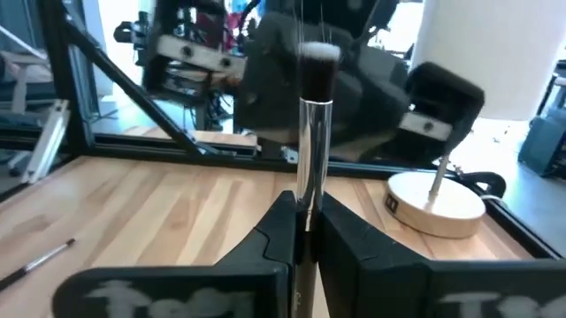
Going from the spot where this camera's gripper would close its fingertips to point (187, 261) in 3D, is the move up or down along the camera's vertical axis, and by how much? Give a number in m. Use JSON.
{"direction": "down", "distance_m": 0.100}

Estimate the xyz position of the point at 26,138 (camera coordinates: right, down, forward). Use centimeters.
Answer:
(-49.6, -3.5, 55.3)

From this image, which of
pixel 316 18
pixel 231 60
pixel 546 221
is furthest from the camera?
pixel 546 221

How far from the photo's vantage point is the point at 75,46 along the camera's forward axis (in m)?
0.477

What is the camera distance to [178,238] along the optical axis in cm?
35.5

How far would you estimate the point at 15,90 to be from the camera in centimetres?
195.4

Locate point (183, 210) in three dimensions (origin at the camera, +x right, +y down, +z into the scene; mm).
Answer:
(-140, 78, 409)

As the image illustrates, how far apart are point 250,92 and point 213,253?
0.831 feet

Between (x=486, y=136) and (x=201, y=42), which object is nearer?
(x=201, y=42)

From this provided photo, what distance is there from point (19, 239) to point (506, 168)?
3.507 metres

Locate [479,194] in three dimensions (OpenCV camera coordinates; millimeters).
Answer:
(339, 66, 487)

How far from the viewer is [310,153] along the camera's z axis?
81mm

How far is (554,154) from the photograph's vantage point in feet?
8.407

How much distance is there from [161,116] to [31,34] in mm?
2972

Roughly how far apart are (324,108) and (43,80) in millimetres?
2860

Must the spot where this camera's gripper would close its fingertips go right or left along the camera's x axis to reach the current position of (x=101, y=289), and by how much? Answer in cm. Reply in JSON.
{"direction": "left", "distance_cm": 3.1}

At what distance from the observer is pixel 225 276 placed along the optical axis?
0.034 metres

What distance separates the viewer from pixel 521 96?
1.040 feet

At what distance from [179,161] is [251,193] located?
170mm

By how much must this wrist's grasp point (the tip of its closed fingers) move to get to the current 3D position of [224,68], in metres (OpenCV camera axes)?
(-0.041, -0.065, 0.043)

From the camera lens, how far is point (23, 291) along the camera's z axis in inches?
10.75

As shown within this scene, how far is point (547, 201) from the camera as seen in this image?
2226 mm

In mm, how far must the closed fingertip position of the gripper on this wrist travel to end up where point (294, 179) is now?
413

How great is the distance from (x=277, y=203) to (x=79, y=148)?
58.2 centimetres

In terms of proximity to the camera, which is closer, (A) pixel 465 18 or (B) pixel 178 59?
(B) pixel 178 59

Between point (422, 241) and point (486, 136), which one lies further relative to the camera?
point (486, 136)

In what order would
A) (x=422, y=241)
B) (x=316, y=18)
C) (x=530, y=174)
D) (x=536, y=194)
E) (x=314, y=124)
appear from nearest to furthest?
(x=314, y=124) → (x=316, y=18) → (x=422, y=241) → (x=536, y=194) → (x=530, y=174)
